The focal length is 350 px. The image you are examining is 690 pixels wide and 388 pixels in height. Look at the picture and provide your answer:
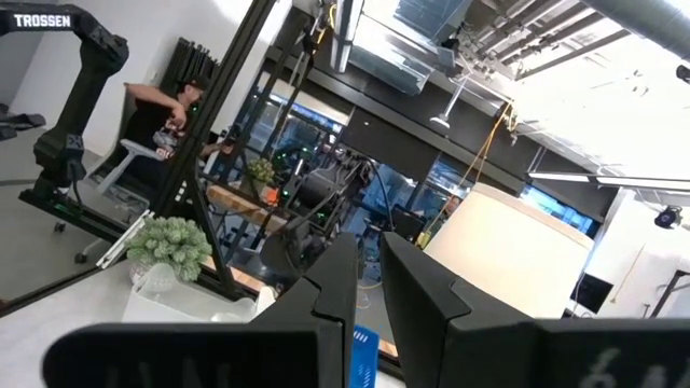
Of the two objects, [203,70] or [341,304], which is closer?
[341,304]

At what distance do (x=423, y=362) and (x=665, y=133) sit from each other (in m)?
4.472

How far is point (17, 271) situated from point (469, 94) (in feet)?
14.006

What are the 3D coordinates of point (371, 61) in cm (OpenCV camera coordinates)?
(32.2, -151.4, 399.9)

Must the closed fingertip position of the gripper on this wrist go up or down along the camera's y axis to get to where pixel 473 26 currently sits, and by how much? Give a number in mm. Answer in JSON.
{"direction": "up", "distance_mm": 1504}

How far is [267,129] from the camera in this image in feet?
11.506

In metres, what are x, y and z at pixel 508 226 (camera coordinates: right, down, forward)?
(0.249, 0.048, 0.527)

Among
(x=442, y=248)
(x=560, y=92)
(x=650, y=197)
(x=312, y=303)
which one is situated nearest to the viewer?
(x=312, y=303)

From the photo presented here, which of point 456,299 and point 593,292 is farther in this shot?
point 593,292

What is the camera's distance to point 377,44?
11.836 ft

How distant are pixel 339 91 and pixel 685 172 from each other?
3827 millimetres

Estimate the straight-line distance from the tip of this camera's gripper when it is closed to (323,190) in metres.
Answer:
0.431

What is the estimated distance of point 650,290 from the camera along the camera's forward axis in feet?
12.757

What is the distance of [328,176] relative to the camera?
0.553 metres

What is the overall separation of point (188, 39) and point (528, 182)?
13.761 feet

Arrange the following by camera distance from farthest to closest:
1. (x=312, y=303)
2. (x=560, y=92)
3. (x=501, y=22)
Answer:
1. (x=560, y=92)
2. (x=501, y=22)
3. (x=312, y=303)

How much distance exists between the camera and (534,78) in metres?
3.383

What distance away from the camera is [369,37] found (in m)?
3.548

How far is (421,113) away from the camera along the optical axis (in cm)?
423.6

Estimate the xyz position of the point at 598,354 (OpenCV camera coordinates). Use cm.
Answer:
(2.7, 1.7, 3.7)

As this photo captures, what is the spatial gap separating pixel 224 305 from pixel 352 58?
12.583ft

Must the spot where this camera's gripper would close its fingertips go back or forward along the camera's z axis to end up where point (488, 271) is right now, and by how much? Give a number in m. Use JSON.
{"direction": "forward", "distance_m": 0.420}

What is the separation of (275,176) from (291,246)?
1548 mm

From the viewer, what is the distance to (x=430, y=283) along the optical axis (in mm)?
71

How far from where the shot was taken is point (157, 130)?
2022 millimetres

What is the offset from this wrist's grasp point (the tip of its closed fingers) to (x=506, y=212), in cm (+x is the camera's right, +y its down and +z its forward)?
(23.8, 0.9, 42.4)

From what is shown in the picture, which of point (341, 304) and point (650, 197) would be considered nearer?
point (341, 304)
